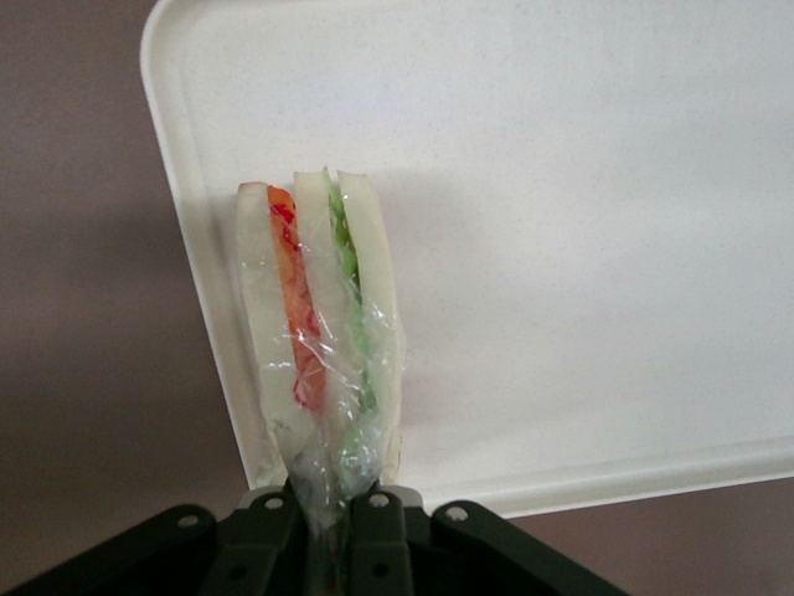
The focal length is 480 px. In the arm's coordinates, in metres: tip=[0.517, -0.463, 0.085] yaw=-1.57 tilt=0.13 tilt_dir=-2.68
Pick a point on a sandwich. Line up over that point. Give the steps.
Sandwich: at (320, 337)
Where the gripper would land: (365, 360)
Error right in the picture ≈ -0.011 m
Error up in the picture ≈ 0.048 m
Picture right, in the arm's axes = (cos(yaw), sin(yaw)) = (cos(-1.57), sin(-1.57)) = (0.001, -1.000)
Picture up, in the arm's axes = (-sin(yaw), cos(yaw)) = (1.000, 0.001)
Move = error right × picture right + error up × picture up = -0.011 × (0.001, -1.000) + 0.048 × (1.000, 0.001) = (0.048, 0.011) m
Goal = tip + move = (0.517, -0.463) + (0.048, 0.011) = (0.565, -0.452) m
Length of the move = √(0.048² + 0.011²) = 0.049 m
Already lined up (within 0.02 m)? 0.049 ≥ 0.02, so no
